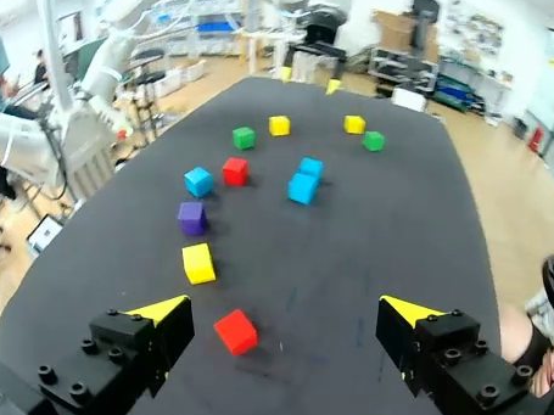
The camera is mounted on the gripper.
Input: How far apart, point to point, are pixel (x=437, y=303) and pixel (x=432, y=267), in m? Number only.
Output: 0.06
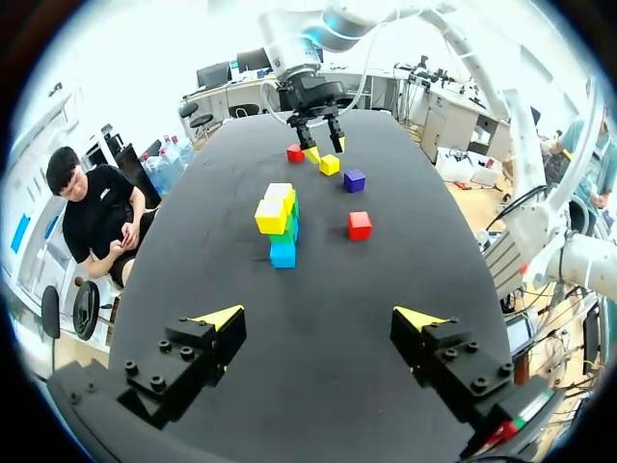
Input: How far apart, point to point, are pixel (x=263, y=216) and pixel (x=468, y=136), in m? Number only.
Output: 2.26
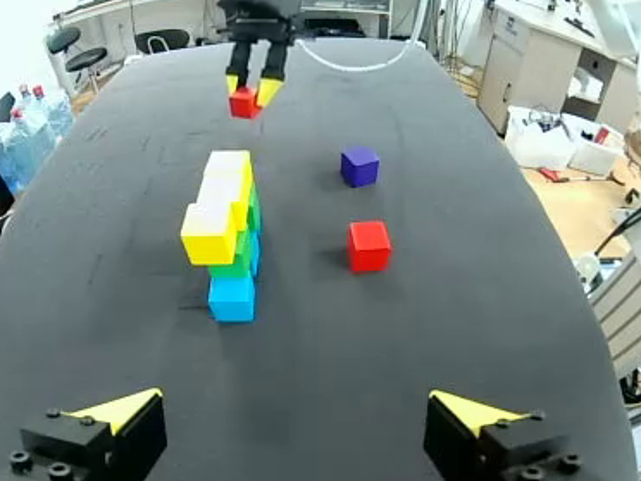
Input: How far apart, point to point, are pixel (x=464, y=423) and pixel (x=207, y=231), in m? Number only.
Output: 0.19
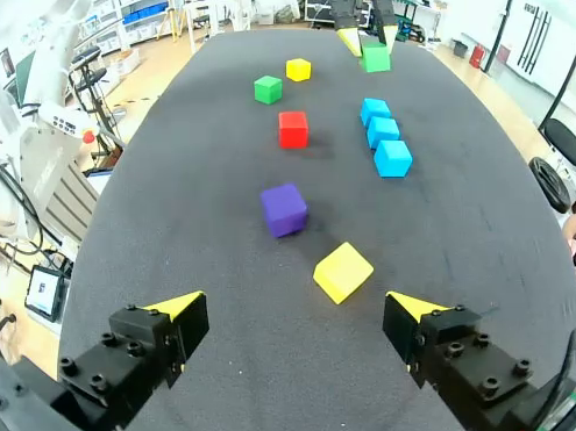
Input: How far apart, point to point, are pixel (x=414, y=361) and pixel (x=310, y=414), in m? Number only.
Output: 0.12
